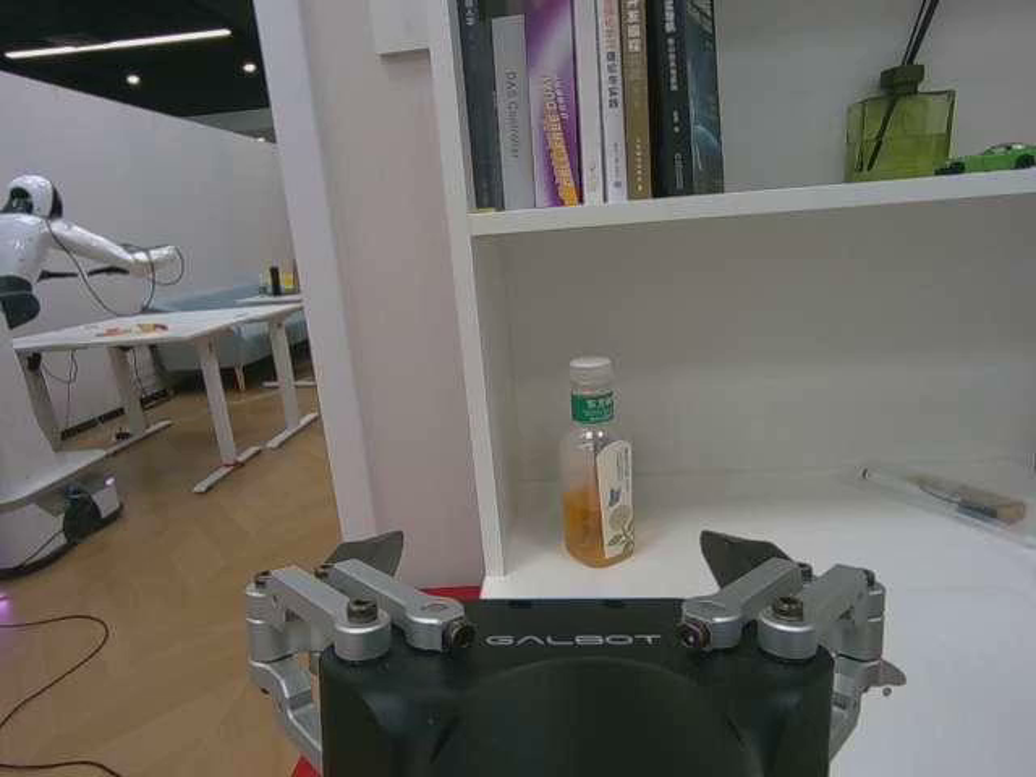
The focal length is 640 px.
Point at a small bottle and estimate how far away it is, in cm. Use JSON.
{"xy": [594, 457], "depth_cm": 58.3}
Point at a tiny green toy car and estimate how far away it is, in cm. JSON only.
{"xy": [1009, 154], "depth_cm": 54.3}
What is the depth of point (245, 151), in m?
5.17
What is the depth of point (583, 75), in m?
0.54
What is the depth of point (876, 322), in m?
0.75
